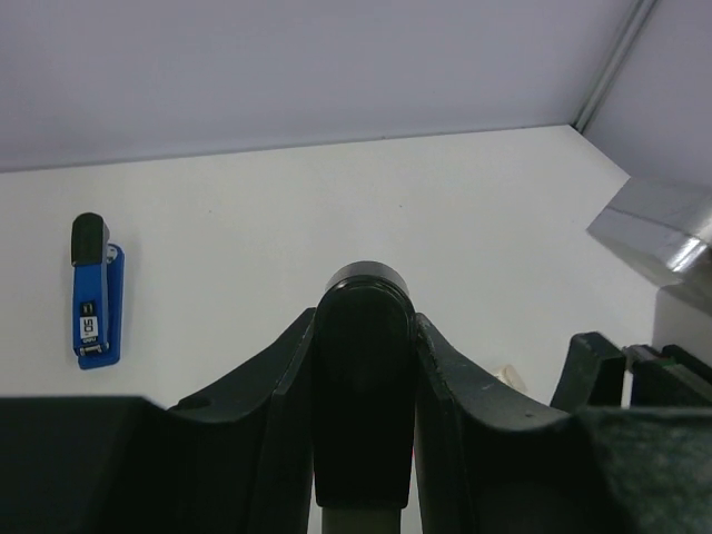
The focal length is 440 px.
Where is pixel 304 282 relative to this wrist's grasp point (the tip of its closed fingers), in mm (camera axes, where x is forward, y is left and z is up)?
(336, 65, 3)

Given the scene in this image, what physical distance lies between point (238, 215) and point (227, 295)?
0.426ft

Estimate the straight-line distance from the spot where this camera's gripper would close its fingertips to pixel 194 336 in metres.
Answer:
0.320

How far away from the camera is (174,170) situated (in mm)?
589

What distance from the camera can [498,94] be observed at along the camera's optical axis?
0.766 metres

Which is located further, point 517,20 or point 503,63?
point 503,63

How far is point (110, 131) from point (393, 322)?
0.616 m

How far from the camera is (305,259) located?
20.03 inches

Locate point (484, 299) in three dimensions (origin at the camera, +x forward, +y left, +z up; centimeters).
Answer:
(50.3, -14.2, -3.7)

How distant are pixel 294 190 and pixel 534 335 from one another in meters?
0.354

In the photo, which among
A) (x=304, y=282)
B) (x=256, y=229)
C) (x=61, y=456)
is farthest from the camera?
(x=256, y=229)

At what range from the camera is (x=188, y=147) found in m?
0.636

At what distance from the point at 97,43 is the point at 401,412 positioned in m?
0.586

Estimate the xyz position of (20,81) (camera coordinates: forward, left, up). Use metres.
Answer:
(0.504, 0.400, 0.218)

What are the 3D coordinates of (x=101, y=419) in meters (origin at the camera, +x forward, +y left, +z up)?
(0.034, 0.020, -0.012)

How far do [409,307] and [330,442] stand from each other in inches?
1.61

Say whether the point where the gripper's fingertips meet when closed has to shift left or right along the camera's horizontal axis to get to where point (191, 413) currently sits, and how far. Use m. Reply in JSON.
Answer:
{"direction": "left", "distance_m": 0.026}

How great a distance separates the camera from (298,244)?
1.718ft

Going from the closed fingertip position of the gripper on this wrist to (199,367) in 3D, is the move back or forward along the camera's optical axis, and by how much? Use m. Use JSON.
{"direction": "forward", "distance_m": 0.249}

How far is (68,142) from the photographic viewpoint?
0.573 meters

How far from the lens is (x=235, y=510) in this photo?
0.062 metres

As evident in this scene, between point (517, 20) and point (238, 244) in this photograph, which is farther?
point (517, 20)

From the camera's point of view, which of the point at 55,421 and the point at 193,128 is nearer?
the point at 55,421

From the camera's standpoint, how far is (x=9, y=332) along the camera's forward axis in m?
0.397

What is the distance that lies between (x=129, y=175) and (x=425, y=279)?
410 millimetres

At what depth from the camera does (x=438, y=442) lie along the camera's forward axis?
84mm

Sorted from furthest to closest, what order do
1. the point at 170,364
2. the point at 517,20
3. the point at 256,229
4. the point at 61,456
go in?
the point at 517,20, the point at 256,229, the point at 170,364, the point at 61,456
